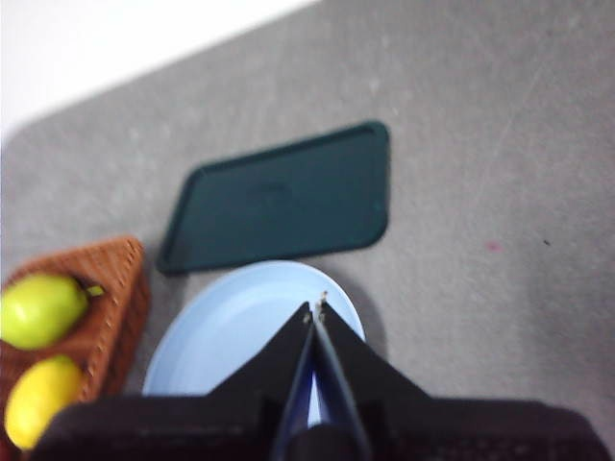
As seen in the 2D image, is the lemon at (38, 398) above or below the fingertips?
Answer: below
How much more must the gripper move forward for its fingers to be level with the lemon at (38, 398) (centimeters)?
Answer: 19.7 centimeters
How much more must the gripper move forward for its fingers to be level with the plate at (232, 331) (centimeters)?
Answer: 23.9 centimeters
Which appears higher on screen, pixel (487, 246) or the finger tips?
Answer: pixel (487, 246)
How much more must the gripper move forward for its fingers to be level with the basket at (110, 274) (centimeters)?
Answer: 32.5 centimeters
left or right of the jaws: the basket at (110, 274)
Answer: left
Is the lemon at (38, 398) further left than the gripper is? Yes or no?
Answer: yes
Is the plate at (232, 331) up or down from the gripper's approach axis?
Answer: down
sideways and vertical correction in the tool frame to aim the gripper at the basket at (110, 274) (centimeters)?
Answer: 22.5 centimeters to the left and 14.7 centimeters down
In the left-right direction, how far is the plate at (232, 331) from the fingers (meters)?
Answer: 0.078 meters to the left
